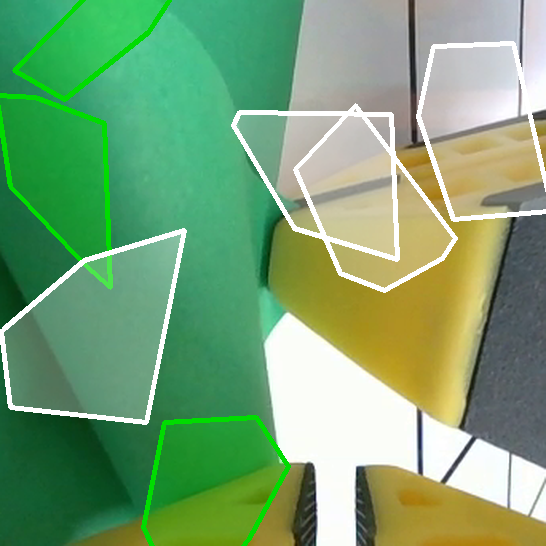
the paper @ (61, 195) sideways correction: Left by 2.8 centimetres.
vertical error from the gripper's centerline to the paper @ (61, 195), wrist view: Up by 5.1 centimetres.
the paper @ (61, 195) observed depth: 6.2 centimetres.
